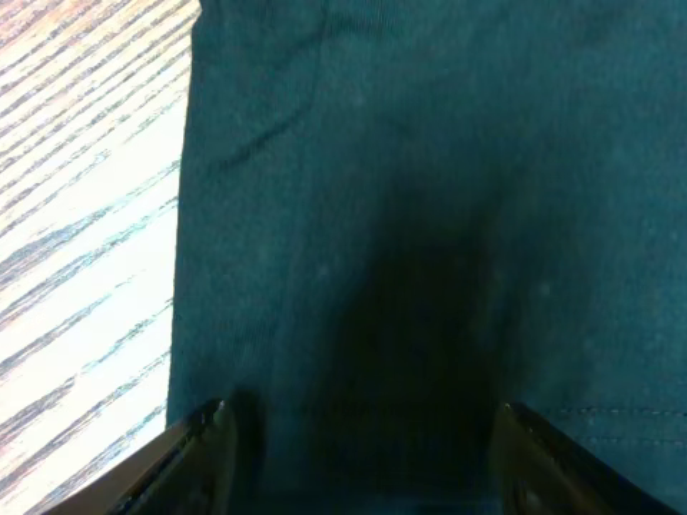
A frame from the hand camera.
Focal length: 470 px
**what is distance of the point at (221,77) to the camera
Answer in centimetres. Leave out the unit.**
11.1

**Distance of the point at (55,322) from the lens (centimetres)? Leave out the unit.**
11.1

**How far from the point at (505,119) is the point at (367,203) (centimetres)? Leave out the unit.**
3.8

